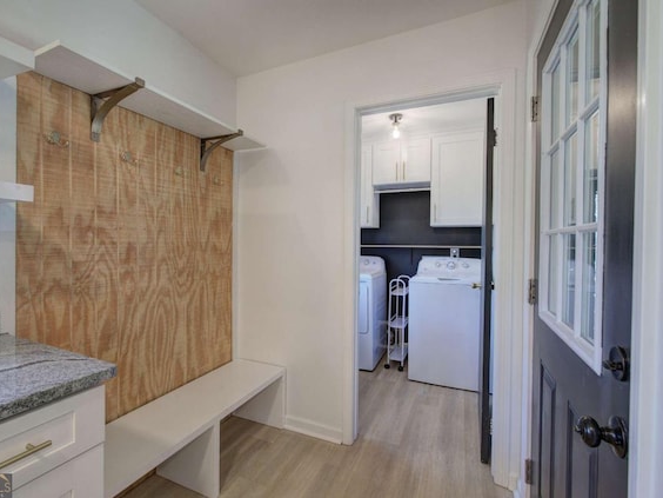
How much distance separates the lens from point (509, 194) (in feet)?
5.24

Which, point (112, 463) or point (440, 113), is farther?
point (440, 113)

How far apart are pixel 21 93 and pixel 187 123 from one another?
25.8 inches

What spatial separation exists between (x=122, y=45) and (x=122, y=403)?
168cm

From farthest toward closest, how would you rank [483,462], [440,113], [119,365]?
[440,113], [483,462], [119,365]

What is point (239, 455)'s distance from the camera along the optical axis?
1.80 meters

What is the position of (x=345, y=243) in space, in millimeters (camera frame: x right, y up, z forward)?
(76, 35, 1908)

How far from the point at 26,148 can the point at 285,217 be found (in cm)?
126

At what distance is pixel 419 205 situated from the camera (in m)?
3.56

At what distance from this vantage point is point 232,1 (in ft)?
4.95

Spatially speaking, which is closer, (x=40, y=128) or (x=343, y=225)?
(x=40, y=128)

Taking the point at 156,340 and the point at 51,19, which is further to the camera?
the point at 156,340

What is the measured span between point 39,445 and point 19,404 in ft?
0.45

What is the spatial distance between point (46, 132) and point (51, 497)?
122 centimetres

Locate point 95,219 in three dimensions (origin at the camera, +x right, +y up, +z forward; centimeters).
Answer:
(-104, 13, 135)

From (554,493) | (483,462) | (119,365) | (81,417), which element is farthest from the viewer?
(483,462)

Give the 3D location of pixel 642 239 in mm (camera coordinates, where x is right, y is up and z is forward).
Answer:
(509, 15, 553)

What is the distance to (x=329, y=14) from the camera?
5.32ft

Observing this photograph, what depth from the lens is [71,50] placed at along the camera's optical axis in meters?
1.00

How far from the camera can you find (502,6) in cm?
159

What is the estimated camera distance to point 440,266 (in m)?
3.29

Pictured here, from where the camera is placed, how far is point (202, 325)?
6.32ft

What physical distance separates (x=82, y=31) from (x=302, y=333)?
1849 millimetres
